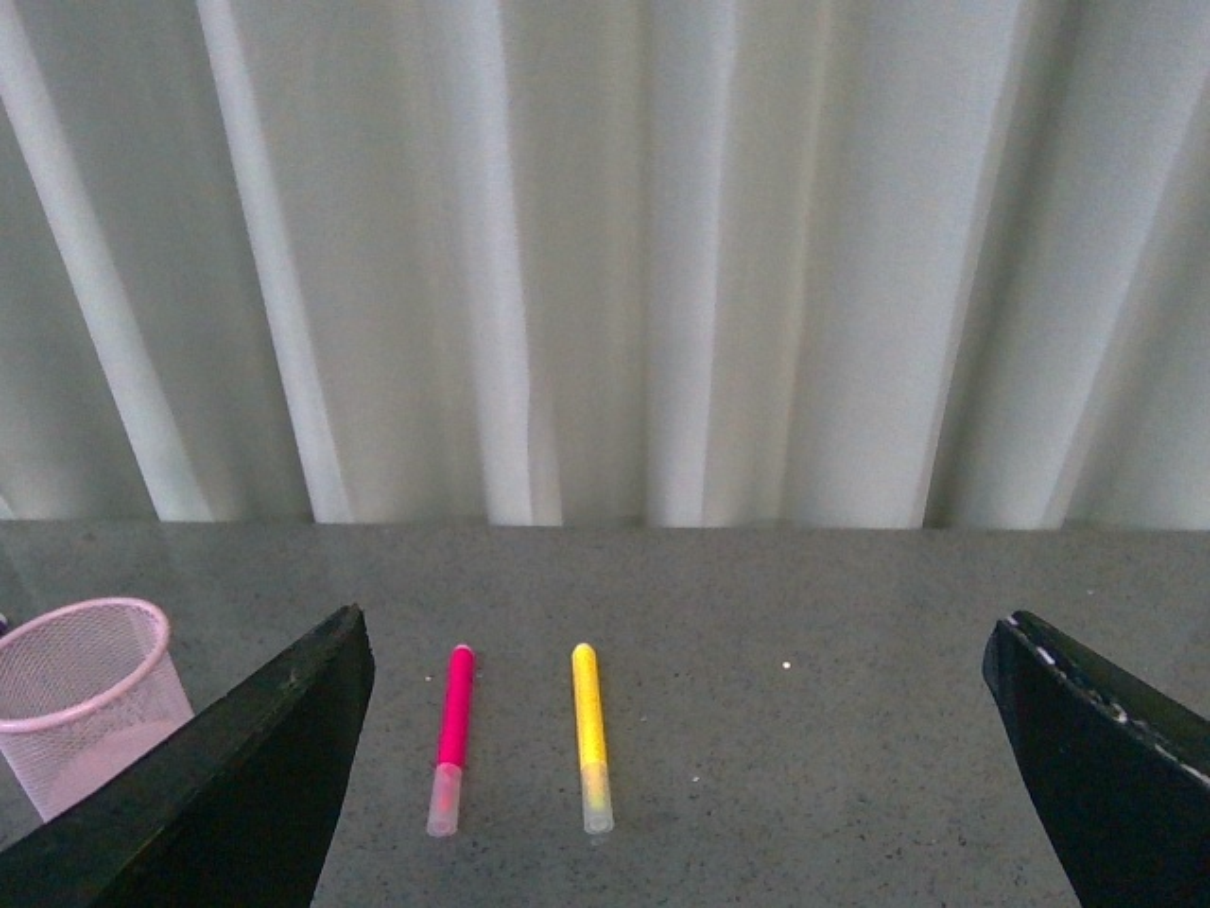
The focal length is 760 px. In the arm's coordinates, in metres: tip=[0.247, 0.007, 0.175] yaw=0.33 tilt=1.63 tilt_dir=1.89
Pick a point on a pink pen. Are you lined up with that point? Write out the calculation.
Pink pen: at (452, 736)
Spot straight below the gripper: below the image
Gap right in the image ≈ -0.103 m
Gap up in the image ≈ 0.236 m
Image right, in the arm's axes = (cos(yaw), sin(yaw)) = (cos(0.33), sin(0.33)) = (0.946, 0.324)
Image up, in the arm's axes = (-sin(yaw), cos(yaw)) = (-0.324, 0.946)
Move = gap right × image right + gap up × image up = -0.103 × (0.946, 0.324) + 0.236 × (-0.324, 0.946) = (-0.174, 0.190) m
Target = tip + move = (0.247, 0.007) + (-0.174, 0.190) = (0.073, 0.197) m
Distance to move = √((-0.174)² + 0.190²) = 0.258 m
Lined up (within 0.02 m)? 0.258 ≥ 0.02, so no
